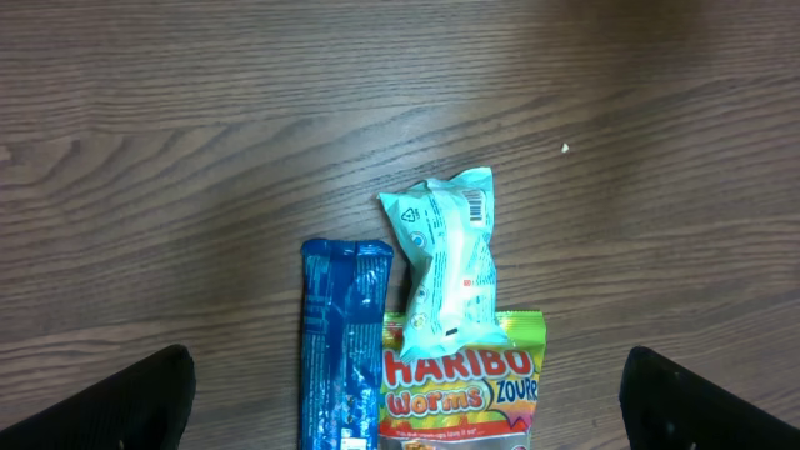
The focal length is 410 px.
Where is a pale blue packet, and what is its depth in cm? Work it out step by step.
Position in the image: (440, 213)
Endpoints: (434, 179), (458, 348)
Size in pixels = √((458 - 434)² + (348 - 179)²) = 171 px
Actual size ≈ 12.0 cm
Distance = focal length × actual size / size in pixels = 410 × 12.0 / 171 = 28.8 cm
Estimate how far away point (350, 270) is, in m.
0.27
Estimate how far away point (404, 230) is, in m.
0.27
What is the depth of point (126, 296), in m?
0.27
